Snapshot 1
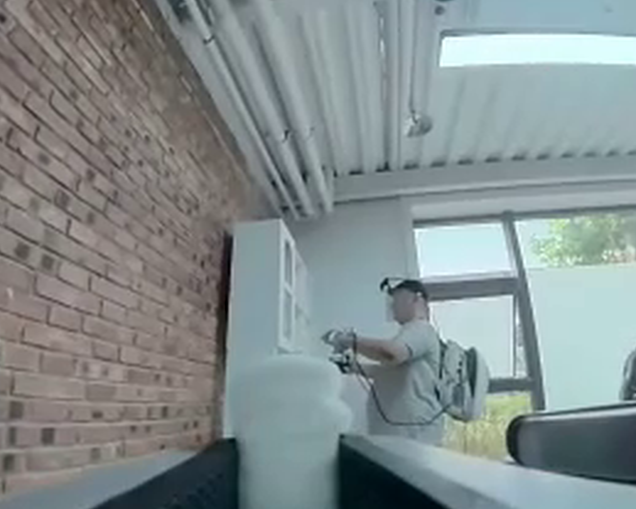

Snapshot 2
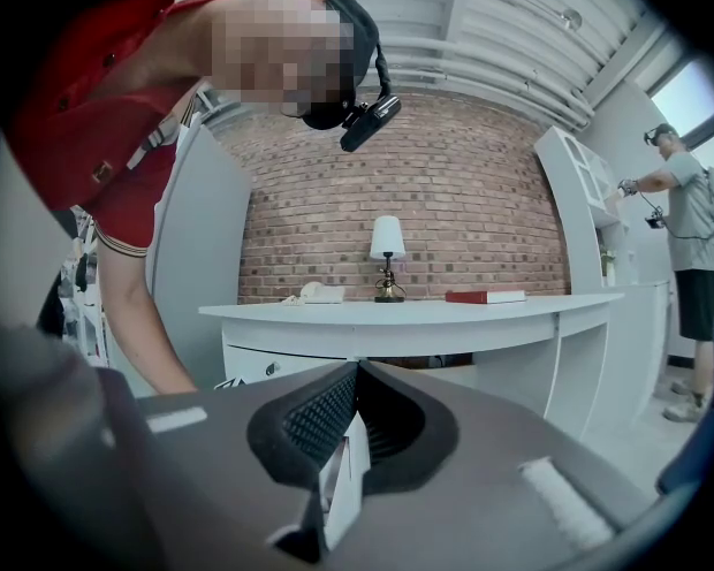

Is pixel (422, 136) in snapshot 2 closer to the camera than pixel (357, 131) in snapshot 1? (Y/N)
Y.
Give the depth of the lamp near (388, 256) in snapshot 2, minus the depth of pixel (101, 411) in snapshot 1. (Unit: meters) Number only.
-0.14
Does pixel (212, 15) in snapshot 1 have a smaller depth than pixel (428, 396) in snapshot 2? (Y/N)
N.
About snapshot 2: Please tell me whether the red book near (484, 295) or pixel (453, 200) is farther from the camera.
pixel (453, 200)
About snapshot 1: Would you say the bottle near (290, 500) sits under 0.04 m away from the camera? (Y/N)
N.
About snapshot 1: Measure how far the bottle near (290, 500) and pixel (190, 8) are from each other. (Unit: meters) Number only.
1.75
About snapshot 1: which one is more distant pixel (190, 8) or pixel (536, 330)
pixel (536, 330)
